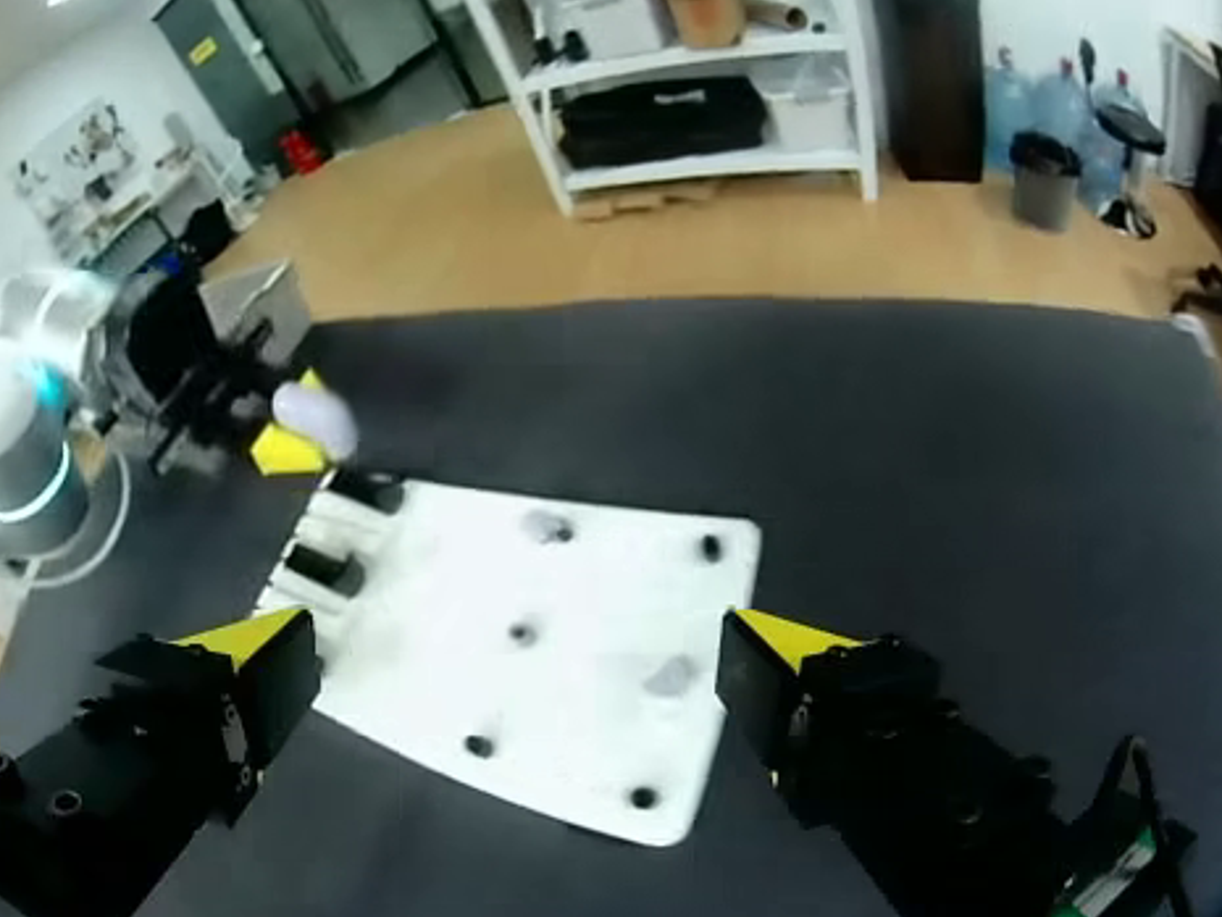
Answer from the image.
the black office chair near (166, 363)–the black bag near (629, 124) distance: 185.2 centimeters
